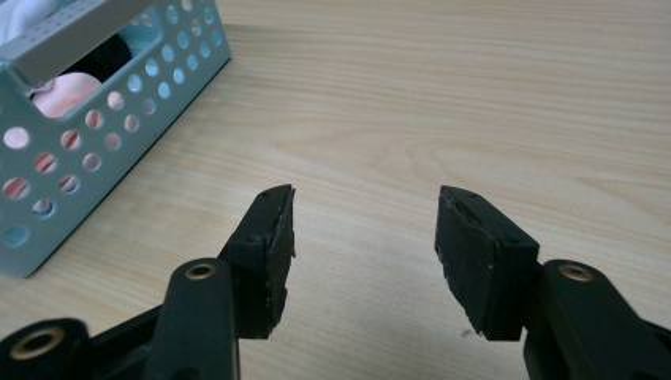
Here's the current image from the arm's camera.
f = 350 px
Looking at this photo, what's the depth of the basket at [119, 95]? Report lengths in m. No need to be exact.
That's 0.18 metres.

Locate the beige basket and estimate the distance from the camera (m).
There isn't a beige basket in this view.

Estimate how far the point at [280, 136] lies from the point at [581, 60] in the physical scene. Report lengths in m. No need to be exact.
Close to 0.20 metres.

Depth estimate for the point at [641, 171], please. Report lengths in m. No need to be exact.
Looks like 0.17 metres.

